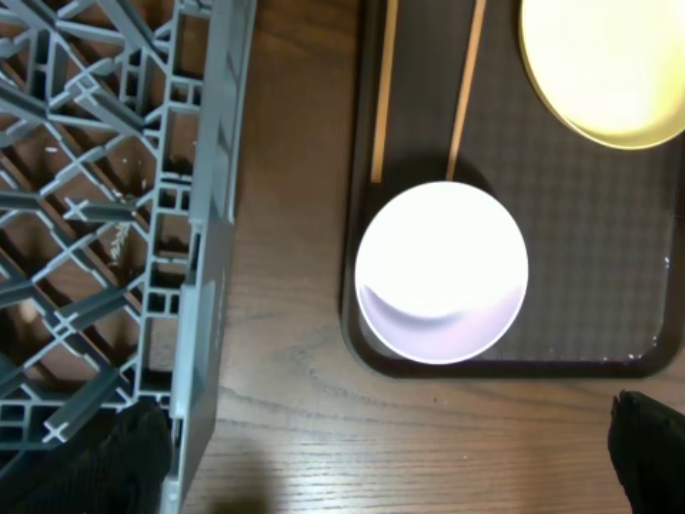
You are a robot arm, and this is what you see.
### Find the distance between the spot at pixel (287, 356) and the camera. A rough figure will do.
34 cm

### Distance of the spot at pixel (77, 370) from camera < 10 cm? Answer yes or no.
No

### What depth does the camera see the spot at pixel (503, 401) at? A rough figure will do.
37 cm

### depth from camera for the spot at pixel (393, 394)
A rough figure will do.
35 cm

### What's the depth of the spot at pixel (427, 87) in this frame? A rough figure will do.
34 cm

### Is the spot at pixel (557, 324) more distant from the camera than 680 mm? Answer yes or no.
No

